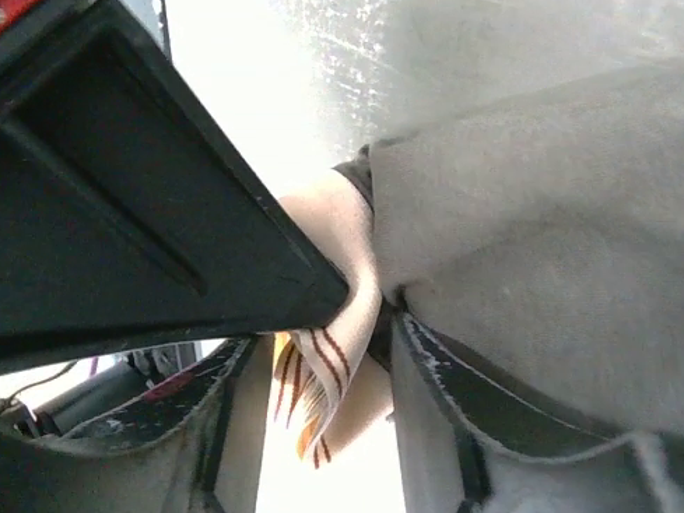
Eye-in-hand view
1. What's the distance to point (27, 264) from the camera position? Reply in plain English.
About 9.1 cm from the camera.
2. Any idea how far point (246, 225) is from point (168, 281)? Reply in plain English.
About 1.9 cm.
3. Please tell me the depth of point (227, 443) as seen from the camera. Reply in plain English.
8.4 cm.
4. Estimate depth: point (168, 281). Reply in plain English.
It's about 10.6 cm away.
